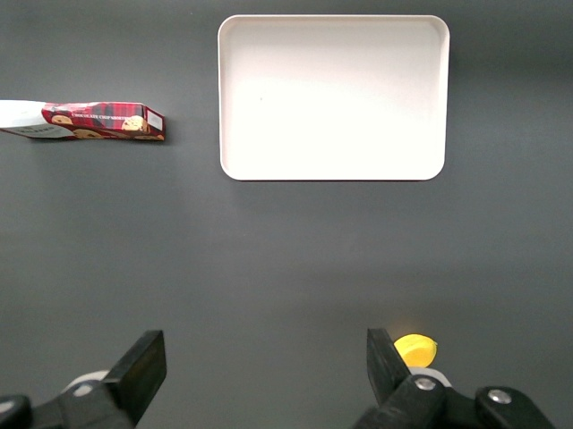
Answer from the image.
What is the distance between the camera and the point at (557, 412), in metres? ~0.631 metres.
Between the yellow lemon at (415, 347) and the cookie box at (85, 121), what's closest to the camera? The cookie box.
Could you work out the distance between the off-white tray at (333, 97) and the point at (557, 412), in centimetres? ~69.2 centimetres.
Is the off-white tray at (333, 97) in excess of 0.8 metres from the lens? Nope.
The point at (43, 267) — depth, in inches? ~23.8 inches.
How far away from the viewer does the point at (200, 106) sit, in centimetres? ~57.2 centimetres.
